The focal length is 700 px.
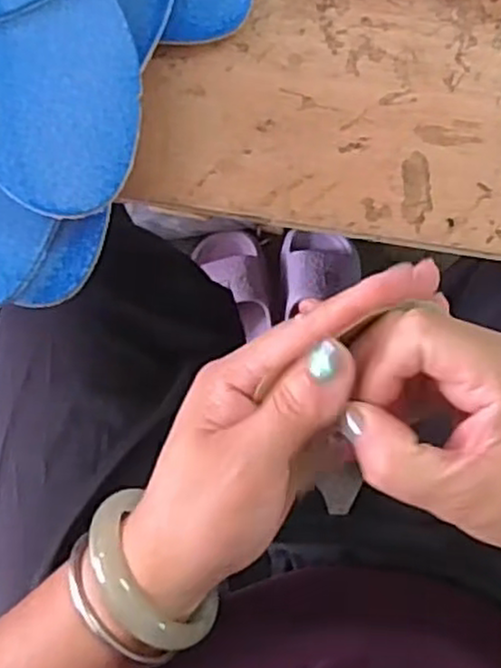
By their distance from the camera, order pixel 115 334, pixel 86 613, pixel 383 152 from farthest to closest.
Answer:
pixel 115 334 > pixel 383 152 > pixel 86 613

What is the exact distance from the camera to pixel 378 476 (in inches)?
9.60

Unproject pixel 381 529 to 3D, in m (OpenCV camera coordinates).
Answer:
(0.075, 0.109, 0.388)

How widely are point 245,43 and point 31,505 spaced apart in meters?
0.328

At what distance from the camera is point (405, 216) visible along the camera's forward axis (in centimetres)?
36.4

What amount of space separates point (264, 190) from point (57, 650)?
0.228 metres

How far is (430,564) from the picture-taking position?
379mm

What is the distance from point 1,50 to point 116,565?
0.777 ft

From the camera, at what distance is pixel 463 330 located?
23.6 centimetres

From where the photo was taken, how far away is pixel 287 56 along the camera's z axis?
1.245 ft

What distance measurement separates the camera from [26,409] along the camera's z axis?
0.526m

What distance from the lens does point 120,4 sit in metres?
0.363

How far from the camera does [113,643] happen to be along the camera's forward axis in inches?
11.68

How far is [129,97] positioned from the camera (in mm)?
347

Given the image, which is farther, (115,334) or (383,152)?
(115,334)

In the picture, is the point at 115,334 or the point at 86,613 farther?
the point at 115,334

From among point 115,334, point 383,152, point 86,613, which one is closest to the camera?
point 86,613

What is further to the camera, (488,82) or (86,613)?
(488,82)

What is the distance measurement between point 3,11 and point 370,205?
0.194 metres

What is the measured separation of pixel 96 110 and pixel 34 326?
0.235 m

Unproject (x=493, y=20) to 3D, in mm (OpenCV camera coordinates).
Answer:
(137, -177, 376)

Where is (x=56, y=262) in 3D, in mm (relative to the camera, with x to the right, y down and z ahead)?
(-89, -35, 355)

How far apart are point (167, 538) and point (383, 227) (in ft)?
0.619
